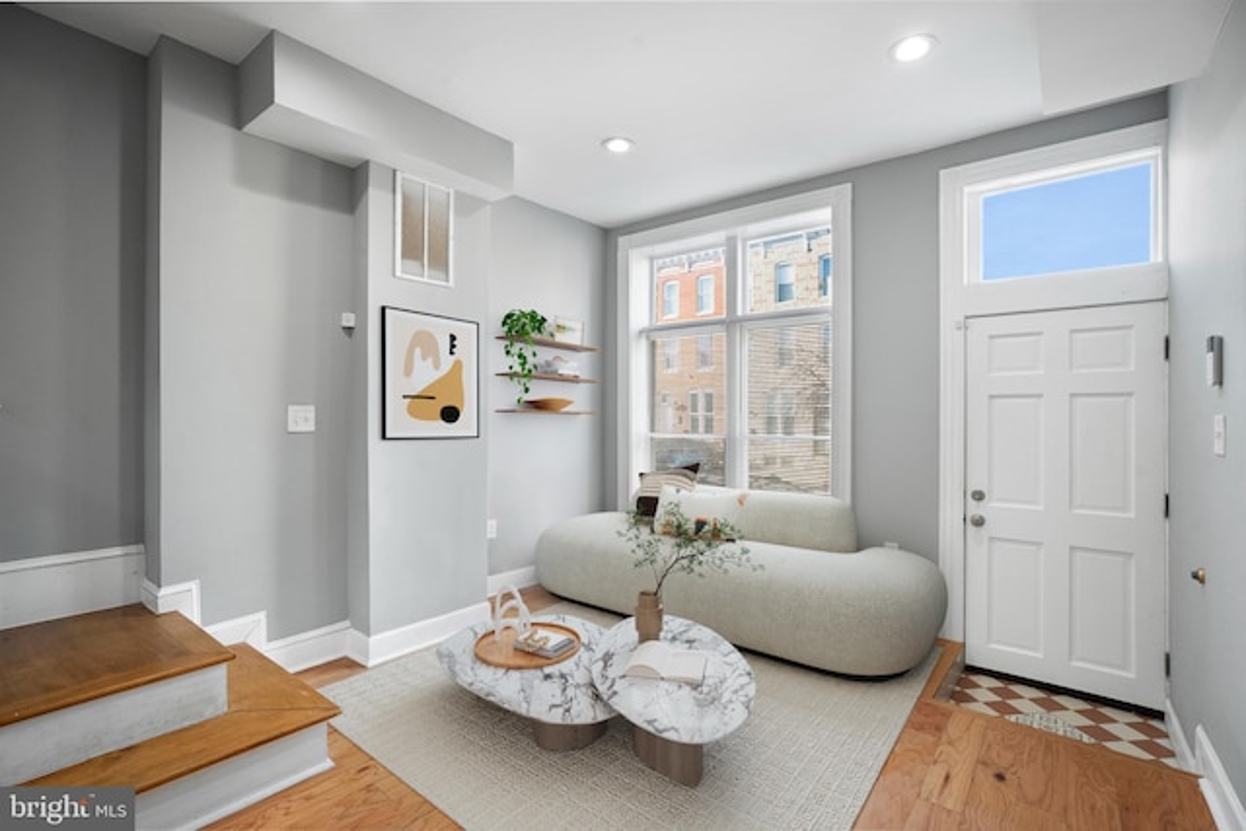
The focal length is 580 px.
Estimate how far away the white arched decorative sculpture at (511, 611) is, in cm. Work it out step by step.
Endpoints: (515, 587), (516, 637)
Real span ~ 21.0 cm
Span in the image = sqrt((516 - 515)**2 + (637 - 587)**2) = 50 px
Distance from the camera = focal length * real span / span in the image = 580 * 21.0 / 50 = 243.6 cm
